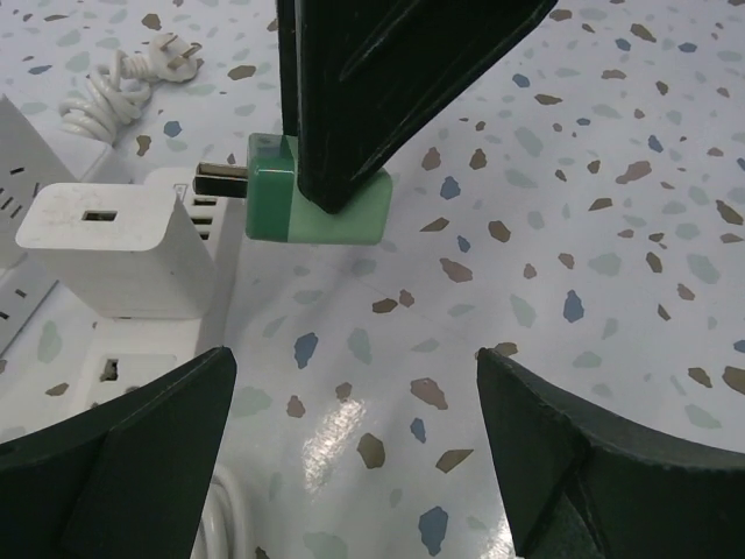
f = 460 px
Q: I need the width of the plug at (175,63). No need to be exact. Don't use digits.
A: Three centimetres.
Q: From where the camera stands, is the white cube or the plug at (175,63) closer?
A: The white cube.
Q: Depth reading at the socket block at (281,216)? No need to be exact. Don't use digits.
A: Fourteen centimetres.
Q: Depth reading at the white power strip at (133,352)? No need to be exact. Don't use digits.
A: Twenty centimetres.
